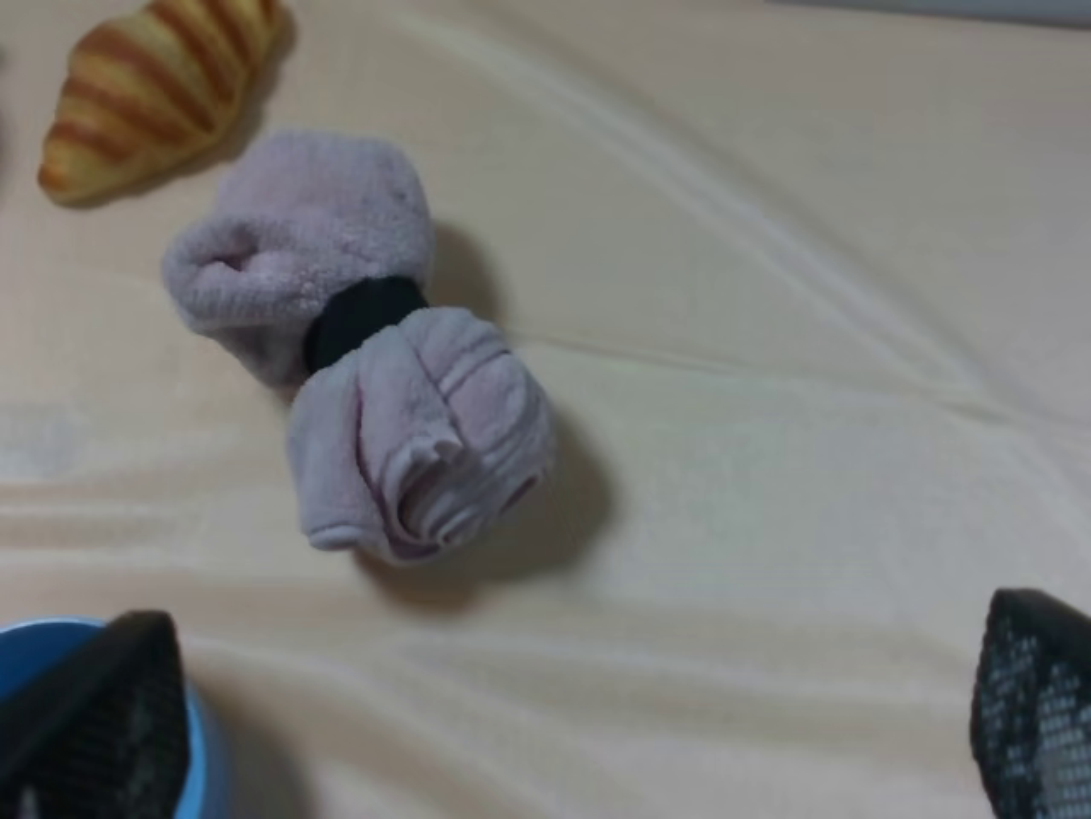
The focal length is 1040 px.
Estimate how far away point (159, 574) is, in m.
0.43
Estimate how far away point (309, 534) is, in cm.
37.3
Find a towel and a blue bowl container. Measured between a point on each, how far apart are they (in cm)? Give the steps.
Towel: pixel (421, 425), depth ~ 36.6 cm
Blue bowl container: pixel (31, 644), depth ~ 37.0 cm
Offset across the image ~ 15.8 cm
Depth offset = 37.0 - 36.6 = 0.4 cm
Distance = sqrt(offset across the image**2 + depth offset**2) = sqrt(15.8**2 + 0.4**2) = 15.8 cm
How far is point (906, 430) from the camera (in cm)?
45.7
